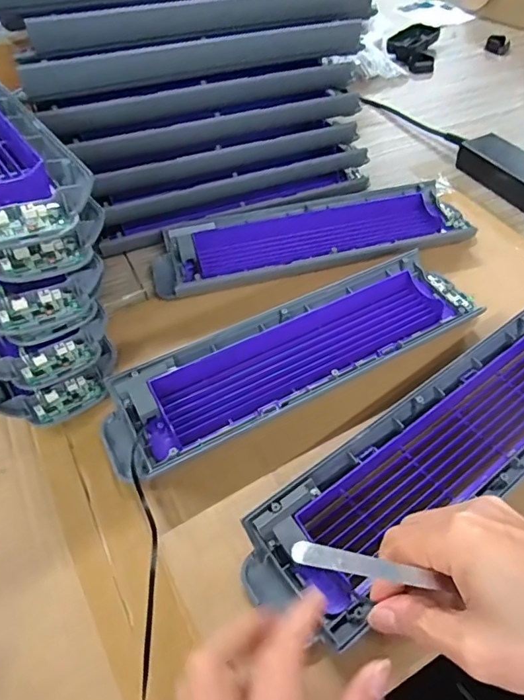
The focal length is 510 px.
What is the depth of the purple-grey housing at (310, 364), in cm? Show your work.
Edges: (102, 439), (450, 282)
True size ~ 28.4 cm
Size in the image = sqrt((450 - 102)**2 + (439 - 282)**2) = 382 px
Depth = focal length * true size / size in the image = 510 * 28.4 / 382 = 37.9 cm
